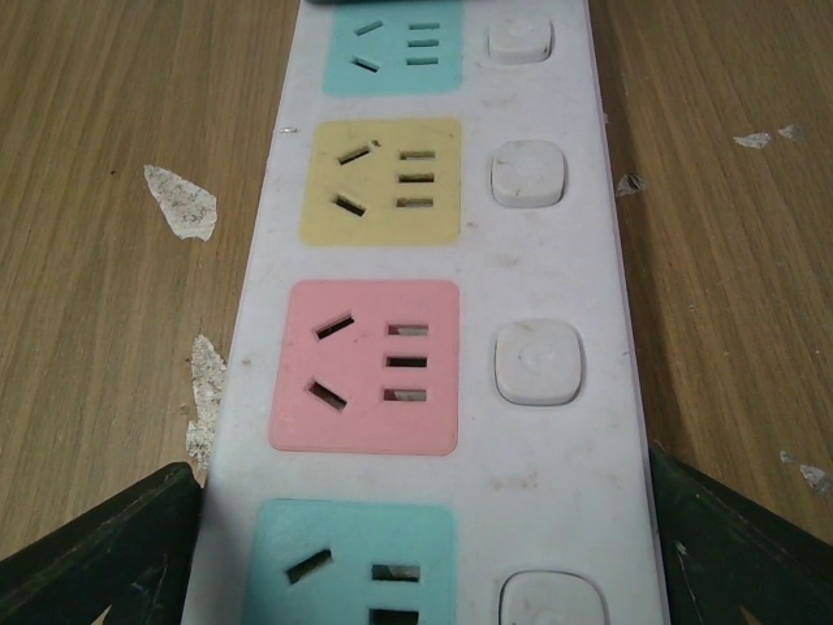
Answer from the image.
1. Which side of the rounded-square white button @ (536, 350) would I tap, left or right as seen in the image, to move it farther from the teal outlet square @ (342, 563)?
Left.
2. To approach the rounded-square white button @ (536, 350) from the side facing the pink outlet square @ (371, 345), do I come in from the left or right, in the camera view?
Left.
